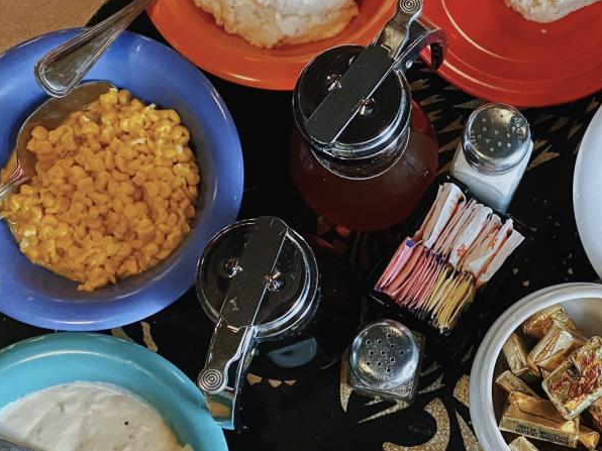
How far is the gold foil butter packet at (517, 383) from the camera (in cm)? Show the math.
Endpoints: (502, 371), (537, 397)
True span ≈ 2.7 cm
Span in pixels = √((537 − 502)² + (397 − 371)²) = 44 px
Focal length ≈ 990 px
Depth = focal length × true span / span in pixels = 990 × 2.7 / 44 = 60.8 cm
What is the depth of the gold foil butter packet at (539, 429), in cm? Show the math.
Endpoints: (500, 417), (578, 437)
True span ≈ 4.8 cm
Span in pixels = √((578 − 500)² + (437 − 417)²) = 81 px
Depth = focal length × true span / span in pixels = 990 × 4.8 / 81 = 58.7 cm
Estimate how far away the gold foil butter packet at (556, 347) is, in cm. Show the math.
Endpoints: (535, 367), (573, 330)
True span ≈ 3.2 cm
Span in pixels = √((573 − 535)² + (367 − 330)²) = 53 px
Depth = focal length × true span / span in pixels = 990 × 3.2 / 53 = 59.8 cm
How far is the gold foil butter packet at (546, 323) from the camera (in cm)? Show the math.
Endpoints: (521, 333), (566, 313)
True span ≈ 3.0 cm
Span in pixels = √((566 − 521)² + (333 − 313)²) = 49 px
Depth = focal length × true span / span in pixels = 990 × 3.0 / 49 = 60.6 cm
